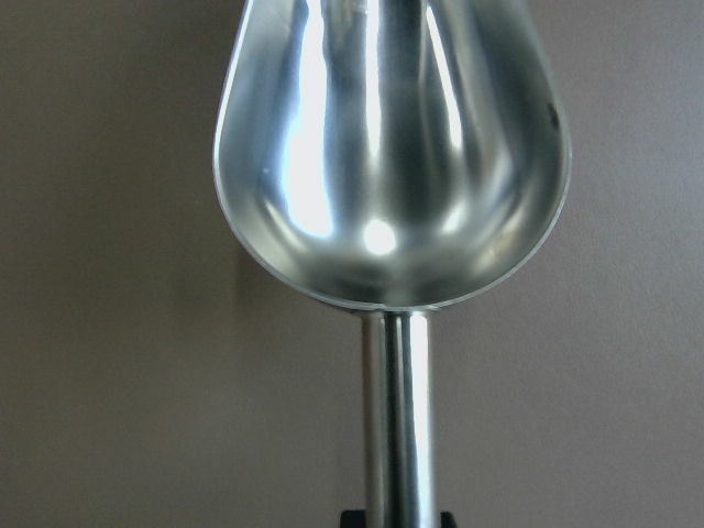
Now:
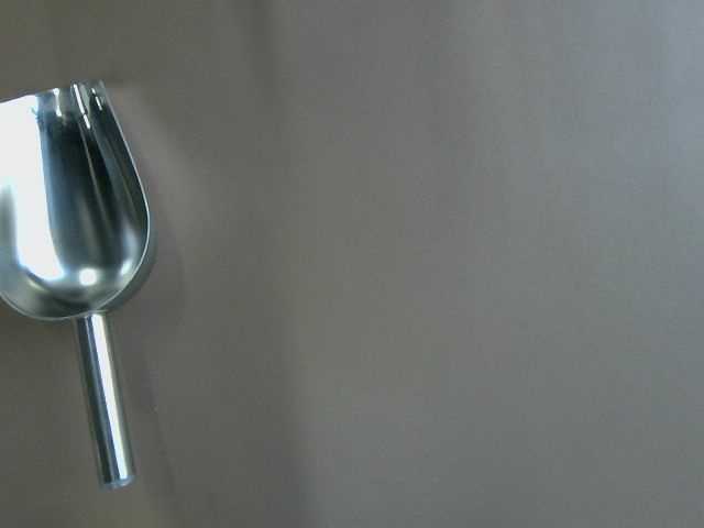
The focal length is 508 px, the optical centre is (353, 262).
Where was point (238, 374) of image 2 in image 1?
[571, 429]
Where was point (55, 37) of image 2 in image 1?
out of view
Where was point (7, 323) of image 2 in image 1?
[230, 293]
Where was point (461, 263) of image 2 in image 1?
out of view
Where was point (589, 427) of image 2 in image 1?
out of view
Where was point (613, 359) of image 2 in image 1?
out of view
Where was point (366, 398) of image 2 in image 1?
out of view
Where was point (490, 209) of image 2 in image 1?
out of view
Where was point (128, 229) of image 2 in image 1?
[459, 182]
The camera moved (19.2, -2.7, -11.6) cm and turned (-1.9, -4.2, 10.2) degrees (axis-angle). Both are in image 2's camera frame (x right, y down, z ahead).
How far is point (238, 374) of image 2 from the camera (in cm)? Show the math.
Match in image 1: (571, 429)
Lens distortion: small
Without the rotation = (571, 429) rotated by (1.9, 4.2, -10.2) degrees = (640, 371)
Shift in x = 640 − 238 = 402 px
Pixels from centre = 640 − 353 = 287 px
Depth = (focal length × move right − pixels from centre × move ahead) ÷ shift = (508 × 19.2 − 287 × (-11.6)) ÷ 402 = (9753.6 − (-3329.2)) ÷ 402 = 13082.8 ÷ 402 = 32.5 cm
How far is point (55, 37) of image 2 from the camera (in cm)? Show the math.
Match in image 1: out of view, so can't triangulate
Depth ≈ 31.8 cm
